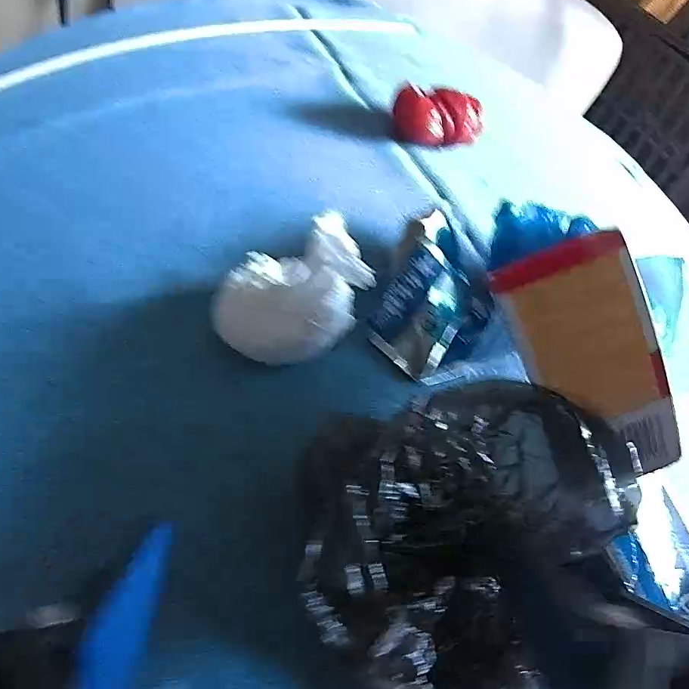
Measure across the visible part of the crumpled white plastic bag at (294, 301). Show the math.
Real span ≈ 4.1 cm
Edges: (269, 255), (322, 353)
Span in the image = √((322 − 269)² + (353 − 255)²) = 111 px
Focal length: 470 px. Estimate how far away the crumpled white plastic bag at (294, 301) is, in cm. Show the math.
Depth = focal length × real span ÷ span in the image = 470 × 4.1 ÷ 111 = 17.4 cm
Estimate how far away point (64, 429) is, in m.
0.15
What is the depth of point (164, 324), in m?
0.18
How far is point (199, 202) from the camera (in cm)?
22.4
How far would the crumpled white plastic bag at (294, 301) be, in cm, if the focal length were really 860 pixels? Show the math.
Depth = focal length × real span ÷ span in the image = 860 × 4.1 ÷ 111 = 31.8 cm
